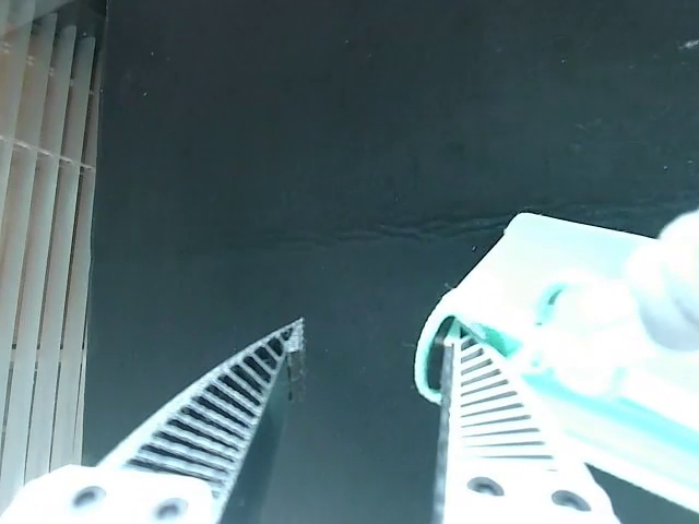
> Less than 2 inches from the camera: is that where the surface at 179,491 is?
No.
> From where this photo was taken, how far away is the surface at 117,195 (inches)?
Close to 18.1 inches.
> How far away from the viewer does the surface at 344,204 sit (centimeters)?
The depth is 35.9 centimeters.
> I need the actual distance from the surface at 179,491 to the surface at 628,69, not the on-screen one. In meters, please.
Roughly 0.324 meters.
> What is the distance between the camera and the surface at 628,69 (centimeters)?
Estimated at 29.1 centimeters.
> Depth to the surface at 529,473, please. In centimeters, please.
The surface at 529,473 sits about 7.8 centimeters away.
